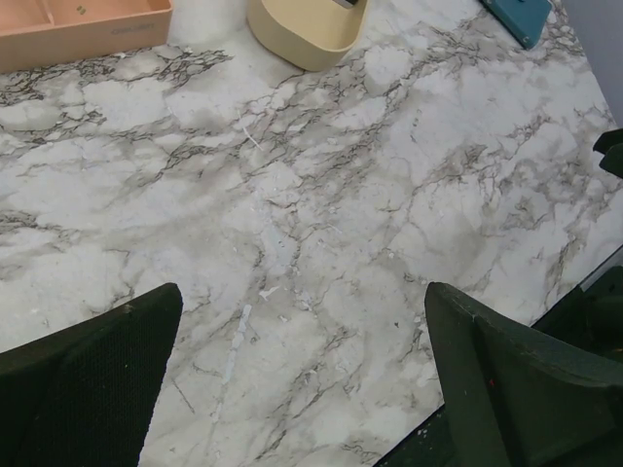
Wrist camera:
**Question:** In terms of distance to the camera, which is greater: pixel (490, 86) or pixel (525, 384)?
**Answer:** pixel (490, 86)

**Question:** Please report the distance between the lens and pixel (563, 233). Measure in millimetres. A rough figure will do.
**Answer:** 526

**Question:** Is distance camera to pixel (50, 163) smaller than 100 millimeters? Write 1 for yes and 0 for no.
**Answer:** 0

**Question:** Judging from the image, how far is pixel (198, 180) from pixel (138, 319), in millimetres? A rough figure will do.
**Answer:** 242

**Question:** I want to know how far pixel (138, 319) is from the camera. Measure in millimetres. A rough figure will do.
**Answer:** 114

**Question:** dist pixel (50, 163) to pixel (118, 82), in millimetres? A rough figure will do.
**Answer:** 82

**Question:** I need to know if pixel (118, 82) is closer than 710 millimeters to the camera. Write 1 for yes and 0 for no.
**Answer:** 1

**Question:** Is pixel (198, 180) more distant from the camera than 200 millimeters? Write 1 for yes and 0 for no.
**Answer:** 1

